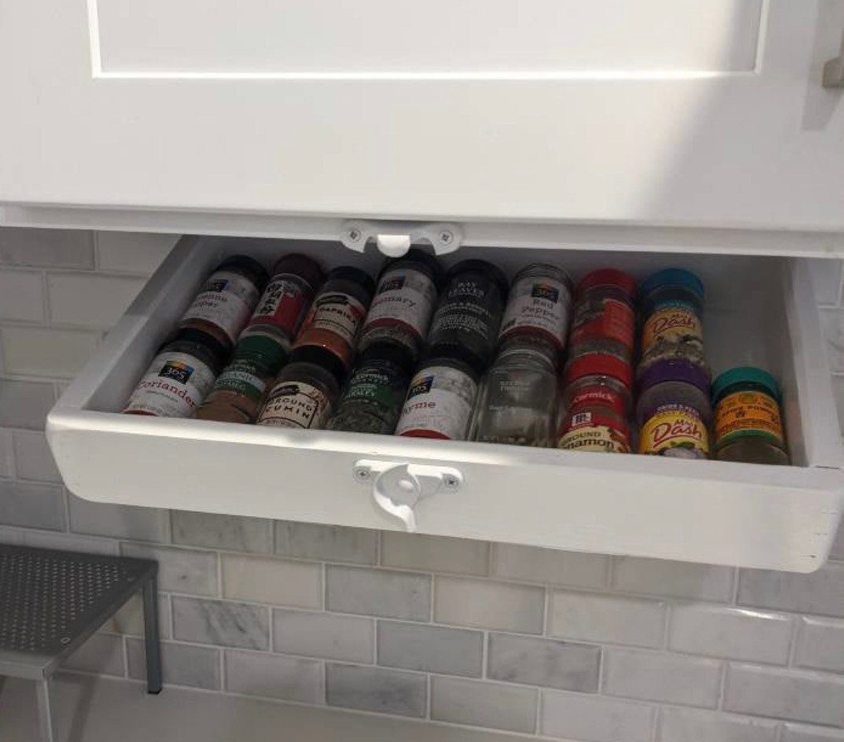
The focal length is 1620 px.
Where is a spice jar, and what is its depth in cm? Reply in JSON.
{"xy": [403, 303], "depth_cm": 120.7}
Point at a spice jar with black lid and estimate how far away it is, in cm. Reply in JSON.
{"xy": [469, 314], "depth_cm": 118.5}
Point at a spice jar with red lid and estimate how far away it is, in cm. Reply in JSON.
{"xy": [596, 405], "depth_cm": 110.6}
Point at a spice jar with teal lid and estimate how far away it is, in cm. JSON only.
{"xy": [672, 318], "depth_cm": 115.9}
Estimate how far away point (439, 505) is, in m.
1.063
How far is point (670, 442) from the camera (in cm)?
108.2
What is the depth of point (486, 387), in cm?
114.8
